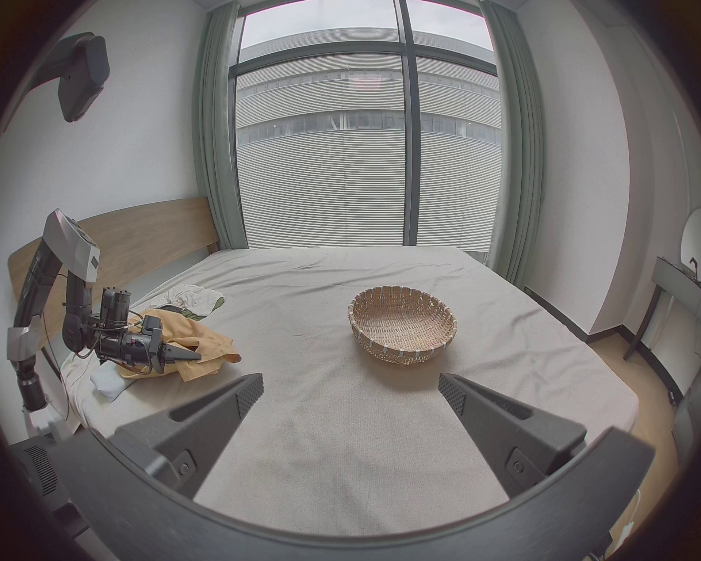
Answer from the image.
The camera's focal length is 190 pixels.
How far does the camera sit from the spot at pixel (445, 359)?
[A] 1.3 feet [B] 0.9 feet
[A] 1.3 feet
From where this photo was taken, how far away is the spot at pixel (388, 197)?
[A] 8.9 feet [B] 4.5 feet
[B] 4.5 feet
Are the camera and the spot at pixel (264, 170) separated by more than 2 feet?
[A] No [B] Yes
[B] Yes
